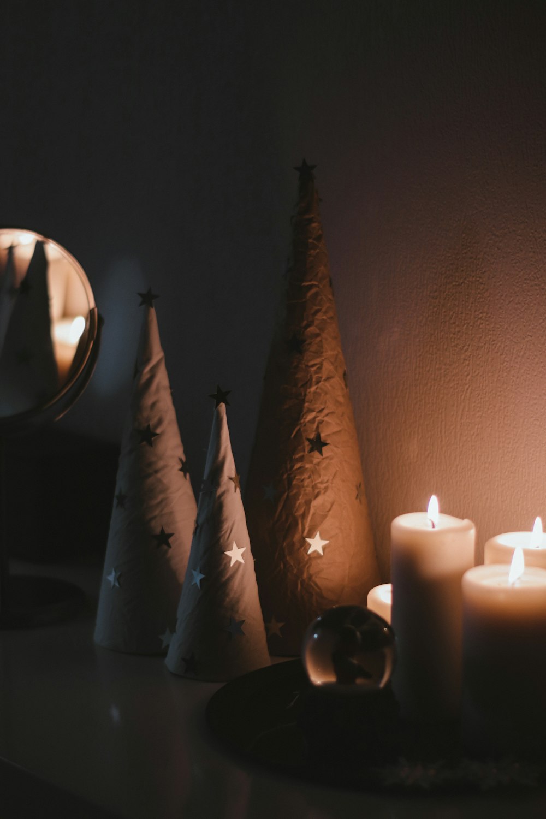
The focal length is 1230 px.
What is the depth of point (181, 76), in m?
1.350
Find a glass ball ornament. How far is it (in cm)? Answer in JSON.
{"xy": [349, 650], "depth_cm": 89.8}
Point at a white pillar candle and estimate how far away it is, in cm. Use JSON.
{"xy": [428, 610], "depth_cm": 97.9}
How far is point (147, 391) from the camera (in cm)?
117.7
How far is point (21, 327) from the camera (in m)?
1.326
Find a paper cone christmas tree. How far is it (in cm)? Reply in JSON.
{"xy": [306, 455], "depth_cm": 110.1}
